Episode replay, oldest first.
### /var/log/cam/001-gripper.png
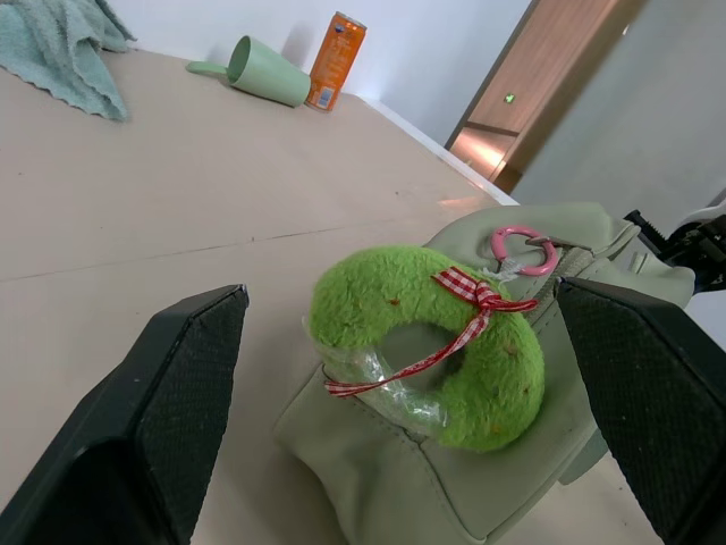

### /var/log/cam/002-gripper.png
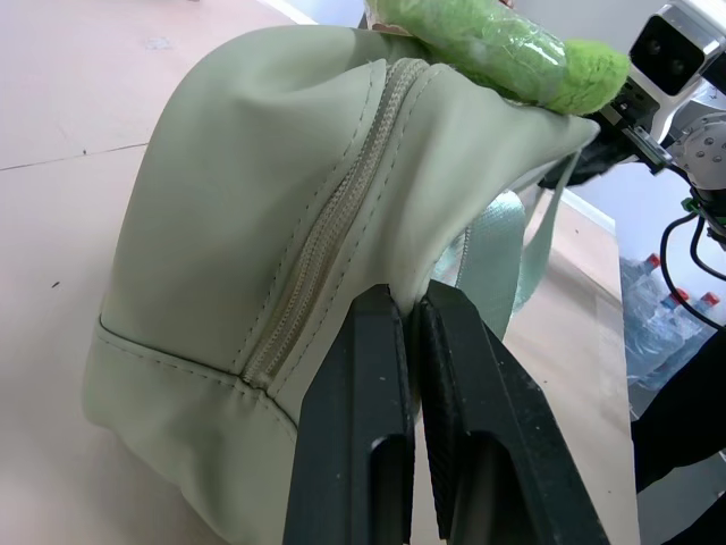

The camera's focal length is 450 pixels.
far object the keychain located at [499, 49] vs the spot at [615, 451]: the spot at [615, 451]
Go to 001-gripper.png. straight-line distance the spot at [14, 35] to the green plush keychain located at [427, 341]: 46 cm
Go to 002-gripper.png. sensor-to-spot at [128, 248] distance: 11 cm
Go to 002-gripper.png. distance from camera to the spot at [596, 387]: 33 cm
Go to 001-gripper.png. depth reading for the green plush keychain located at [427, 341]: 15 cm
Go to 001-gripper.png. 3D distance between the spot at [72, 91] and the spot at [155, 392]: 44 cm
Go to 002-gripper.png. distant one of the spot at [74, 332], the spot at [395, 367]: the spot at [74, 332]
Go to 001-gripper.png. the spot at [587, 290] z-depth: 9 cm
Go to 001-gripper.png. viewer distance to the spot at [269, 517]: 19 cm
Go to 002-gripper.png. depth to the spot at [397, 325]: 8 cm
